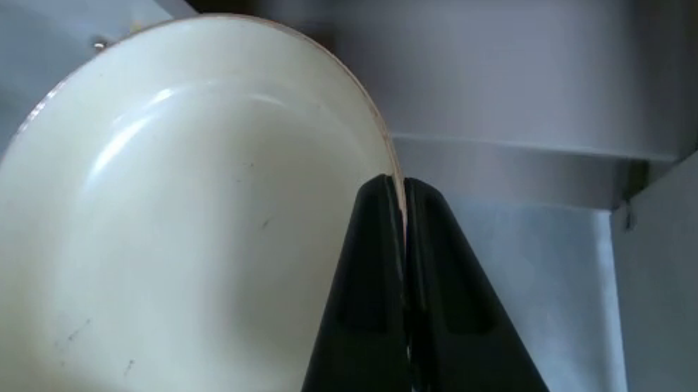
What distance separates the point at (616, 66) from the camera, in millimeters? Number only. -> 480
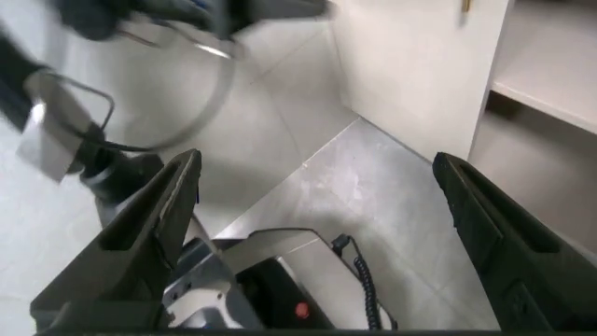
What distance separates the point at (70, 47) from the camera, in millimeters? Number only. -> 518
